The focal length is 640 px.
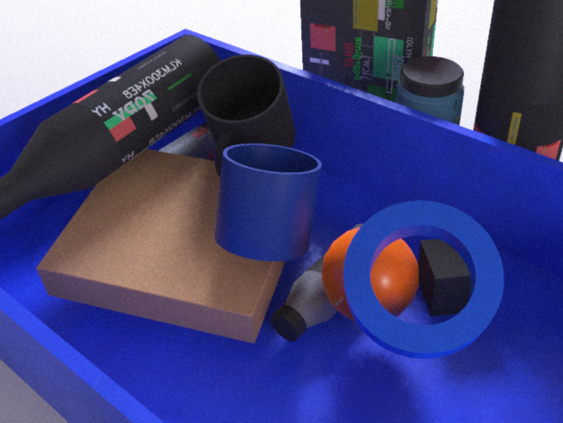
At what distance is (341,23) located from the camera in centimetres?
73.5

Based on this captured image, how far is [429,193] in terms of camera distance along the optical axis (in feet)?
2.19

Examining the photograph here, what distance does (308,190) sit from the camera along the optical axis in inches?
20.40

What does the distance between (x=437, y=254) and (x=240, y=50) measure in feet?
1.14

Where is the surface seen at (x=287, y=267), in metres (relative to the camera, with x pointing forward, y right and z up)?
(0.644, 0.006, -0.056)

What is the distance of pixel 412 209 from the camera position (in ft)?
1.59

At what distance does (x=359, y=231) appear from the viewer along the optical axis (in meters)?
0.48

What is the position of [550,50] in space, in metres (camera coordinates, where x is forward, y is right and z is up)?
(0.533, 0.226, 0.135)

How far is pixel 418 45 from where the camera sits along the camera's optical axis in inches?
28.01

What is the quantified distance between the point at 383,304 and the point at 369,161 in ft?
0.78

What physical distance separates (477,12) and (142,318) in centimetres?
79.2

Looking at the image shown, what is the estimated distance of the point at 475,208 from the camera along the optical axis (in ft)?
2.09

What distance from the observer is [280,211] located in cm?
51.1

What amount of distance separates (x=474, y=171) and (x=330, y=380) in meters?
0.24

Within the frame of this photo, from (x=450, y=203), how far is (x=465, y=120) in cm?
22.0

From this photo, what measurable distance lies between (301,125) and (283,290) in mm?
216

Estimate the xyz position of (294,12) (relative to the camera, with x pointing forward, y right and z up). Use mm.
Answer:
(1119, 23, 345)

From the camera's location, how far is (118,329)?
0.60m
